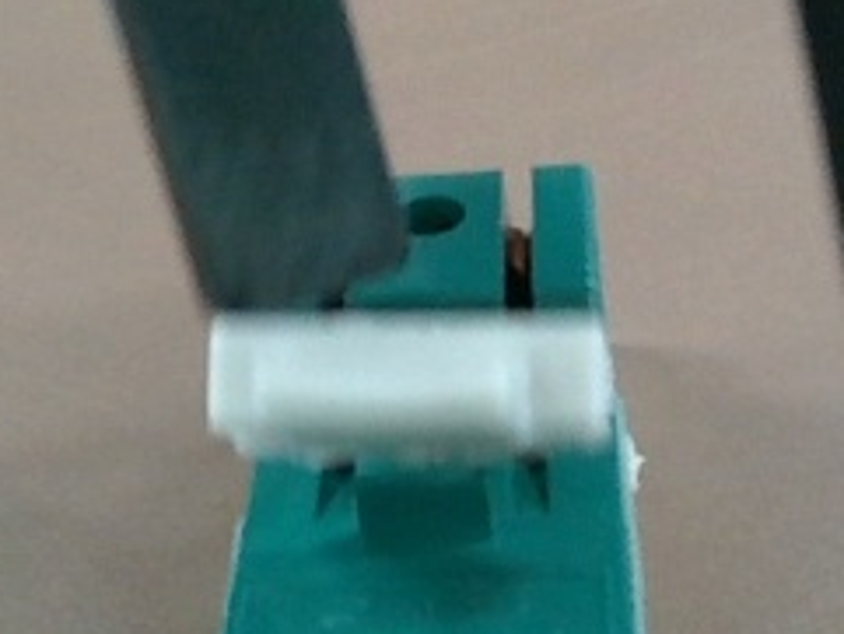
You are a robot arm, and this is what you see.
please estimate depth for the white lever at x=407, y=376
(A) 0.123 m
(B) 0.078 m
(A)
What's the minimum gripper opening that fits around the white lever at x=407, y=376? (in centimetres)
1.4 cm
